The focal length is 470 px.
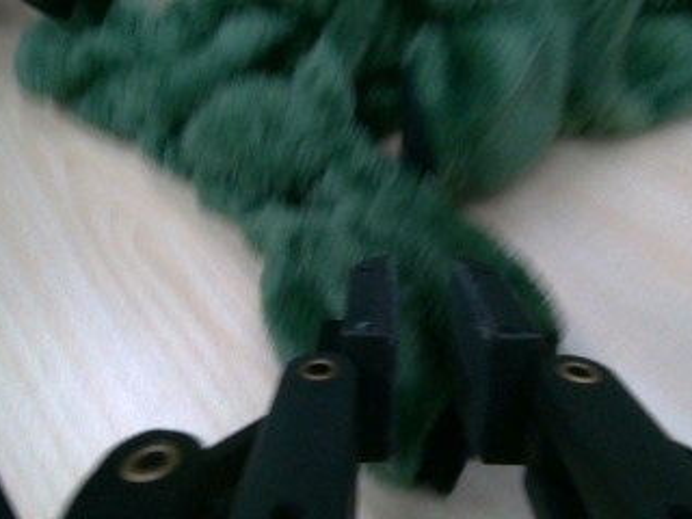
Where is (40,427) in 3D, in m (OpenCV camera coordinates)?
(-0.090, 0.049, 0.143)

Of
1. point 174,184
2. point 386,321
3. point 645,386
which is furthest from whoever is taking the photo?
point 174,184

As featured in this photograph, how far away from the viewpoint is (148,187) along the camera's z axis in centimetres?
18.1

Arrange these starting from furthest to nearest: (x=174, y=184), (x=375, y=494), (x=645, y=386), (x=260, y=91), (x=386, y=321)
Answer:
(x=174, y=184) > (x=260, y=91) > (x=645, y=386) > (x=375, y=494) > (x=386, y=321)

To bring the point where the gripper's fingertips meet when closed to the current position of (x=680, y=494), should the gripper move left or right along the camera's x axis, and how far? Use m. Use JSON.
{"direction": "right", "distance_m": 0.017}

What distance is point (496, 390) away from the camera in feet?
0.230

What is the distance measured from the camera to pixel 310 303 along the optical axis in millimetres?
114

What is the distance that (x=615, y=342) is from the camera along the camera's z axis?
0.131m

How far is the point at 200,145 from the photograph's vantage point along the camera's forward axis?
0.146 meters

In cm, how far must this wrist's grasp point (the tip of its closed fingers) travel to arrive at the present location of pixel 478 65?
6.3

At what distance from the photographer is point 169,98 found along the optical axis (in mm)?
168

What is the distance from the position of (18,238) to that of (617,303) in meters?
0.206

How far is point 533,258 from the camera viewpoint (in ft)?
0.482

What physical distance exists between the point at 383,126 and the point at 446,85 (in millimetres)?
38

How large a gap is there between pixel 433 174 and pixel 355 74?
2.02 inches

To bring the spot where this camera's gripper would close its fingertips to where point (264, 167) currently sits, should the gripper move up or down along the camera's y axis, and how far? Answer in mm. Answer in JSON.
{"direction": "up", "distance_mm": 32}

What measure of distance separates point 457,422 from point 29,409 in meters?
0.129

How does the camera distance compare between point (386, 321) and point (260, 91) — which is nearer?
point (386, 321)

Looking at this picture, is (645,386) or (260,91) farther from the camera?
(260,91)

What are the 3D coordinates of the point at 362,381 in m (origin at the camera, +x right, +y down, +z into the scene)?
(0.003, 0.019, 0.072)

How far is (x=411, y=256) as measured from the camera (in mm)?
106

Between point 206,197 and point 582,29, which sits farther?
point 206,197

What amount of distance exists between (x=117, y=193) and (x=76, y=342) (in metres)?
0.058

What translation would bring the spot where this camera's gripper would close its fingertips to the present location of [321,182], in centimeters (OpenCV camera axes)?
(-2.2, -2.8, 1.9)

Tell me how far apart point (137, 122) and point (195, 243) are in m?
0.053

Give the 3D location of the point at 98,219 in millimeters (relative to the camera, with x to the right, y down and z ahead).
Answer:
(-90, -15, 177)

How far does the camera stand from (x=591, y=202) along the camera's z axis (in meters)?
0.153
